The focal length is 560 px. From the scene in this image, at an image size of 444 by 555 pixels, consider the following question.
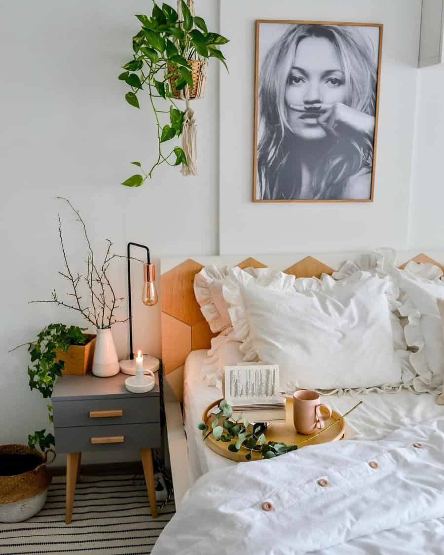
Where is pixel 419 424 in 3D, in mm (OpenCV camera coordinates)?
(597, 443, 1701)

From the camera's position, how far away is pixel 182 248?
2490 millimetres

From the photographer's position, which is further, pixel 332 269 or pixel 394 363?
pixel 332 269

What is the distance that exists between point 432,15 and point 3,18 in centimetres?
175

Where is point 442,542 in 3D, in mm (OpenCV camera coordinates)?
(472, 568, 1205)

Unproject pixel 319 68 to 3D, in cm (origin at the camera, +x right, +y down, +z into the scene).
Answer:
(41, -88, 238)

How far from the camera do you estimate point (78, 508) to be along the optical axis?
94.0 inches

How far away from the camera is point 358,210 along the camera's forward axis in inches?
101

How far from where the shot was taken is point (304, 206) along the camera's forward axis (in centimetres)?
252

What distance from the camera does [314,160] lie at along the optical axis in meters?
2.47

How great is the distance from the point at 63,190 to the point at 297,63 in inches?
44.1

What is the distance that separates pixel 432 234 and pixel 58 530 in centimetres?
209

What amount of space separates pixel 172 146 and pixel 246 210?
1.38 feet

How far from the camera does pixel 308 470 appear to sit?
1.38 meters

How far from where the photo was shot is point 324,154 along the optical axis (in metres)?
2.47

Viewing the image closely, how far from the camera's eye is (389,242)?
262 centimetres

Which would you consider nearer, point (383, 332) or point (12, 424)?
point (383, 332)

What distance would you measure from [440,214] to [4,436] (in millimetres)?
2266

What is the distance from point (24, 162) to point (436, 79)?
6.04 feet

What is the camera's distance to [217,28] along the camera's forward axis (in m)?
2.33
